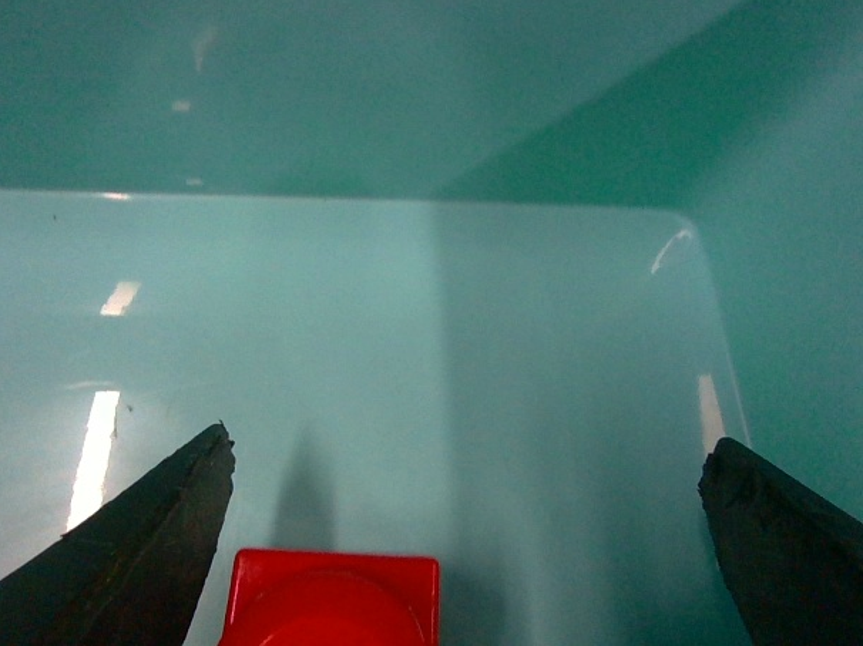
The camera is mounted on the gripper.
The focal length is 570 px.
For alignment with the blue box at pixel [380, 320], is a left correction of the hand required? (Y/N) Y
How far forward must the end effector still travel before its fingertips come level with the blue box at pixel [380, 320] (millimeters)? 43 millimeters
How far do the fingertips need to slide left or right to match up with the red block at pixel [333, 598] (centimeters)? left: 2 centimeters
